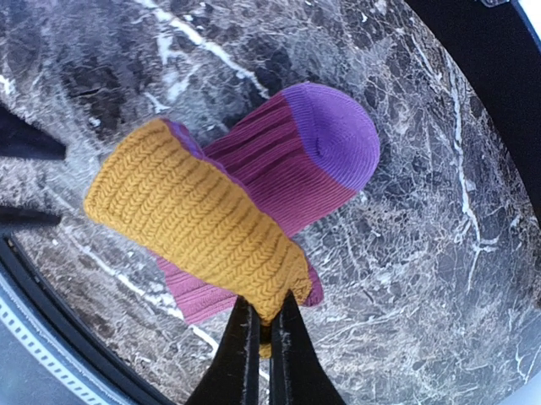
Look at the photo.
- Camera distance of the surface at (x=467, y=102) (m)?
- about 0.16 m
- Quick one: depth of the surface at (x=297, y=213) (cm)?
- about 17 cm
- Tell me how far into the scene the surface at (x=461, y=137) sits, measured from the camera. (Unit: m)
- about 0.17 m
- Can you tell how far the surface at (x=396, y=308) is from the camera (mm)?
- about 210 mm
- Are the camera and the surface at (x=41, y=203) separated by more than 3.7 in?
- yes
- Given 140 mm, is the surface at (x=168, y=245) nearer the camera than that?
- yes
